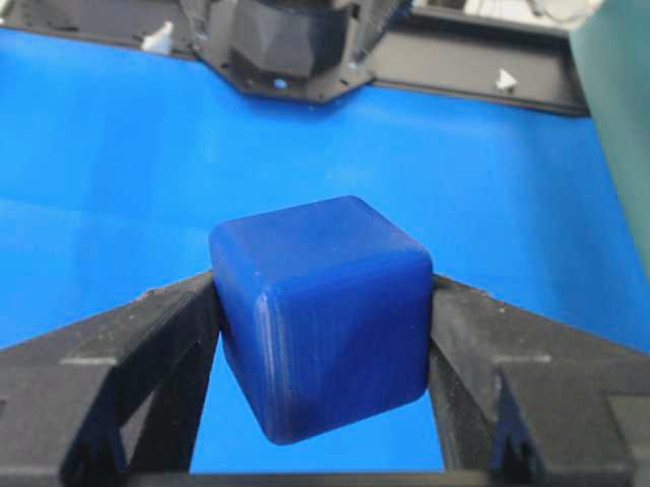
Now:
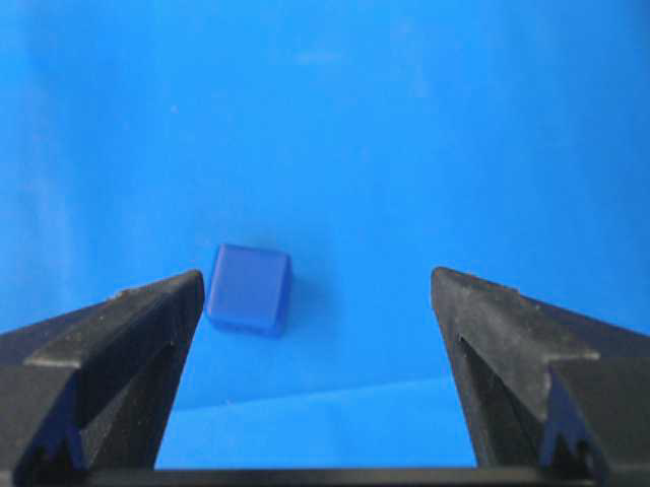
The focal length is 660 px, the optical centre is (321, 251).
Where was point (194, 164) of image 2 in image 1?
hidden
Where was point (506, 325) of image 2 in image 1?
on the gripper
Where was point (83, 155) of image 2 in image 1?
hidden
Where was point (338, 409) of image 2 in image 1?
out of view
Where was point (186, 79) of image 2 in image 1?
hidden
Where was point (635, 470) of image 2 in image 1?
on the gripper
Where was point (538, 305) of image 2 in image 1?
on the gripper
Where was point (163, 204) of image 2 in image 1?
hidden
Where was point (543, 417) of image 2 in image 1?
on the gripper
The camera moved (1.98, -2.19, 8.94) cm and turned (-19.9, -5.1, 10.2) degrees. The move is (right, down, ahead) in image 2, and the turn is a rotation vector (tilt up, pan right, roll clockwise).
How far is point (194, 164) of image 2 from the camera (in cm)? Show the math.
In image 1: hidden, so can't triangulate
Estimated depth ≈ 41.1 cm
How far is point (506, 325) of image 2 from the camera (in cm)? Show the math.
In image 1: it moves with the camera, so can't triangulate
Estimated depth ≈ 10.7 cm
